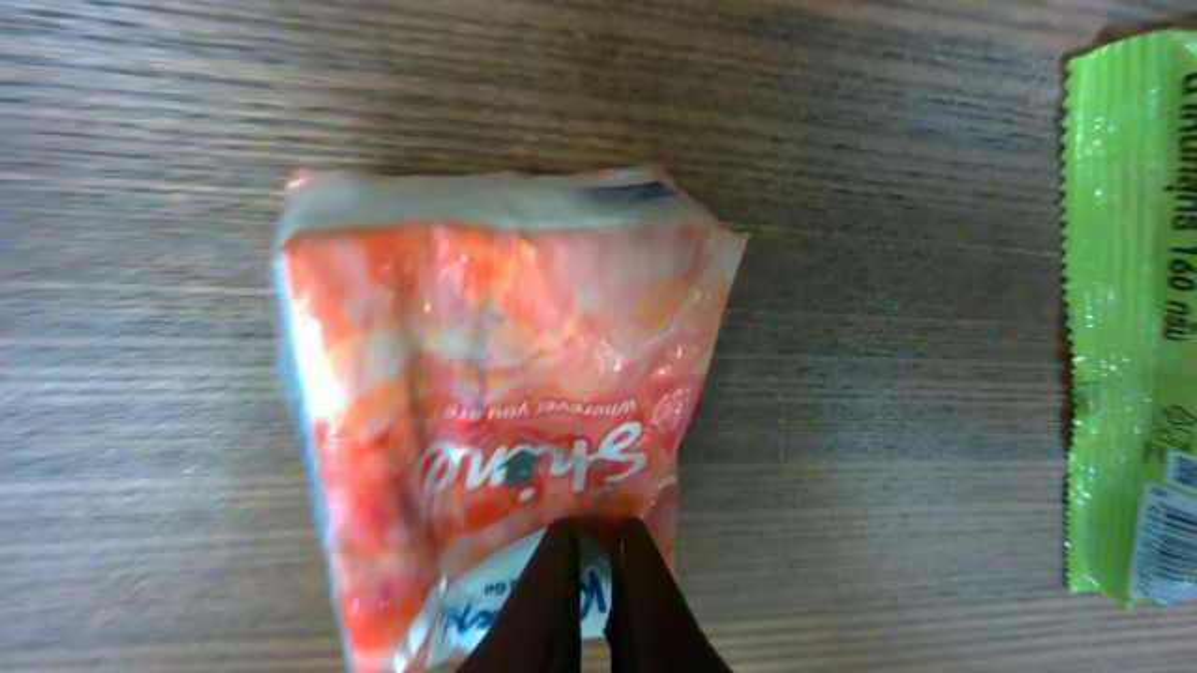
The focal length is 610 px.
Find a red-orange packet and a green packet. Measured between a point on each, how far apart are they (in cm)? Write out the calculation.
Red-orange packet: at (505, 300), depth ≈ 7.5 cm
Green packet: at (1132, 81), depth ≈ 9.5 cm
Gap in the image plane ≈ 10.2 cm
Depth gap = 9.5 − 7.5 = 2.0 cm
Straight-line distance = √(gap in the image plane² + depth gap²) = √(10.2² + 2.0²) = 10.4 cm
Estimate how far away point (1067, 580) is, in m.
0.16
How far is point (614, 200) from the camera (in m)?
0.08
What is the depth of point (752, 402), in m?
0.12
